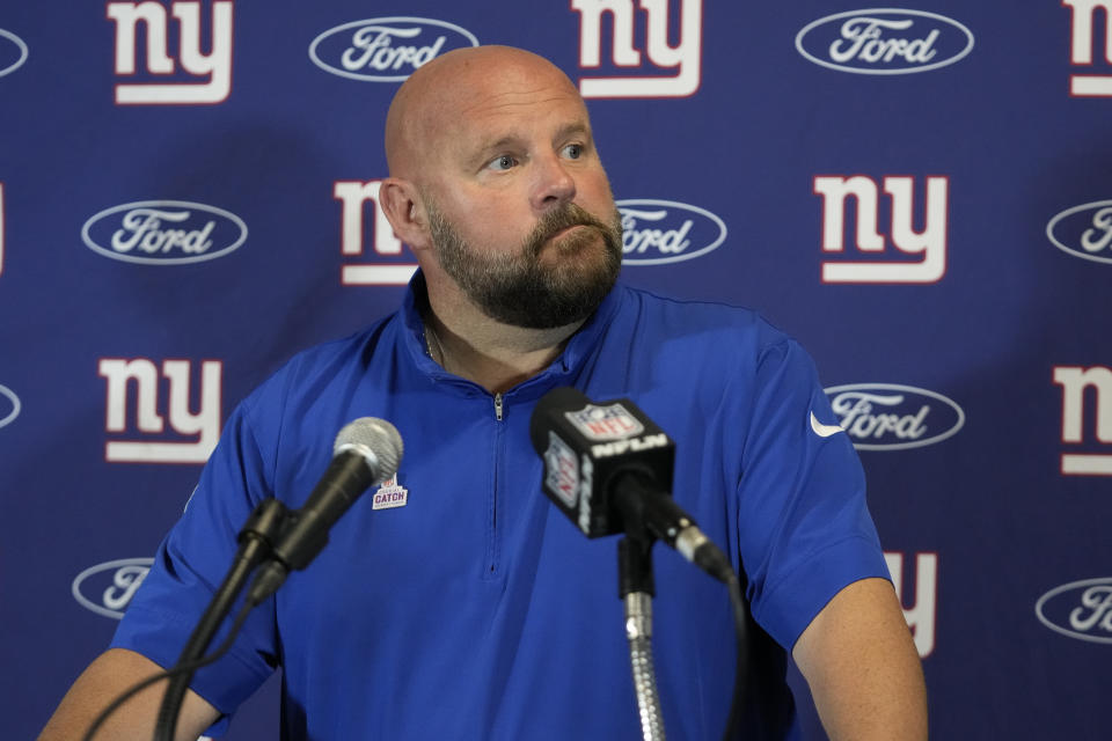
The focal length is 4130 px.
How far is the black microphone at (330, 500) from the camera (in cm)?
288.1
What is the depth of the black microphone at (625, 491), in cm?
285.2
